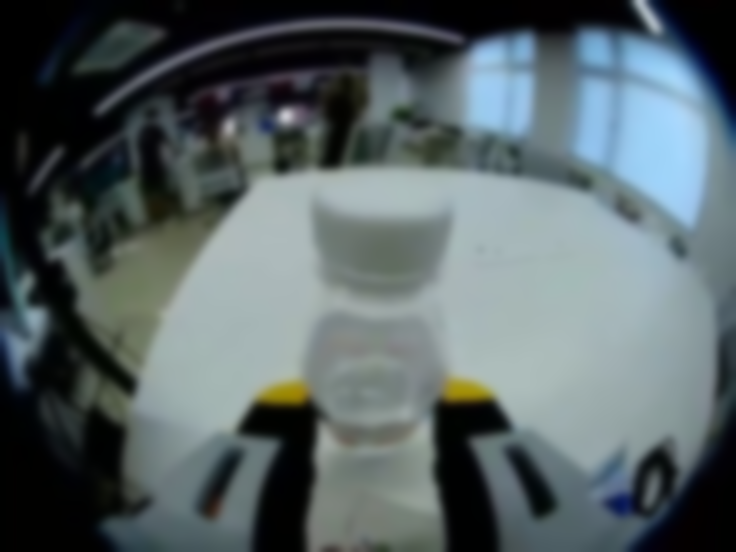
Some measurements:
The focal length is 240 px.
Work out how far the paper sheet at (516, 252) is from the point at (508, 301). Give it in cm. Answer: 14.2
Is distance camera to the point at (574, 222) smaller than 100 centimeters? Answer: Yes
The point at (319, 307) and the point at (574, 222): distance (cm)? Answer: 72.7
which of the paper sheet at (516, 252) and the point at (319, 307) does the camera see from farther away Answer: paper sheet at (516, 252)
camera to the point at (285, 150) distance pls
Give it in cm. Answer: 408.6
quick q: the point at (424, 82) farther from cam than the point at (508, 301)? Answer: Yes
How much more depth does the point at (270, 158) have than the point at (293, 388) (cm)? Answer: 400.0
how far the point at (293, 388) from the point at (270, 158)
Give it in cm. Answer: 505.7
